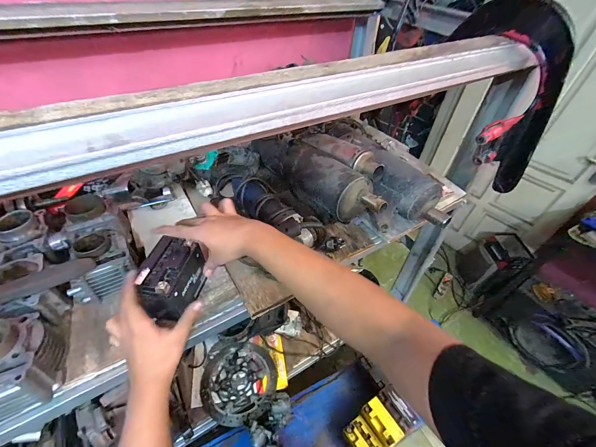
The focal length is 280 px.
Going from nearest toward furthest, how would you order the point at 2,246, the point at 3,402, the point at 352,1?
the point at 3,402 < the point at 2,246 < the point at 352,1

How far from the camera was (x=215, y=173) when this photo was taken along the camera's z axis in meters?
0.754

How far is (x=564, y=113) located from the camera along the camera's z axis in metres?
1.285

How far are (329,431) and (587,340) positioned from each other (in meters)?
1.190

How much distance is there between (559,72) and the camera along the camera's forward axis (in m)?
0.451

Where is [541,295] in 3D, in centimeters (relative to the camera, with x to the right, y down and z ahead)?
(116.1, 34.5, 132.5)

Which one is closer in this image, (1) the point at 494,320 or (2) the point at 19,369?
(2) the point at 19,369

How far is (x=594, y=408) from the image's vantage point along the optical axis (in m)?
1.315

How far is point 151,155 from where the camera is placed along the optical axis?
0.775 ft

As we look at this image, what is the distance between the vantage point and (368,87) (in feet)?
1.086

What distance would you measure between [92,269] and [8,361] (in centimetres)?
15.9

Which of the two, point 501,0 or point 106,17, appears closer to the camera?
point 501,0

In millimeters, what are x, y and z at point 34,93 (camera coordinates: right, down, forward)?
(-669, -330, 706)

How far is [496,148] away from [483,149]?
2.1 centimetres

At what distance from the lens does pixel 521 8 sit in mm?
444

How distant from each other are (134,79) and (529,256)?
1.974 metres

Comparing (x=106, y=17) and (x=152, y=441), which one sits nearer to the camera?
(x=152, y=441)

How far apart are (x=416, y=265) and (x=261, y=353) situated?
26.22 inches

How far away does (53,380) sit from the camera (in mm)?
409

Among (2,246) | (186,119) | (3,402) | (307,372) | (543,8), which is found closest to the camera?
(186,119)

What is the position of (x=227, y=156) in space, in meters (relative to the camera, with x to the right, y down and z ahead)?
(-0.221, -0.208, 0.867)

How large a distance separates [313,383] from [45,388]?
817mm

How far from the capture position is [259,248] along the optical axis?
0.418m
